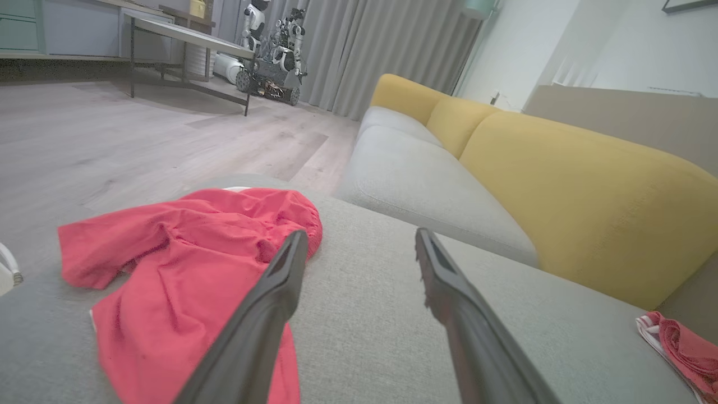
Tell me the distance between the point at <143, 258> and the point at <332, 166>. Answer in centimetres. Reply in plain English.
A straight line from the point at <143, 258> to the point at <332, 166> would be 157 cm long.

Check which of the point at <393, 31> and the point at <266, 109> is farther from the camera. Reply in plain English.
Comparing how far the point at <393, 31> and the point at <266, 109> are from the camera, the farther is the point at <393, 31>.

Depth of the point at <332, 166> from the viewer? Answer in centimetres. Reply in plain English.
The distance from the camera to the point at <332, 166> is 176 cm.

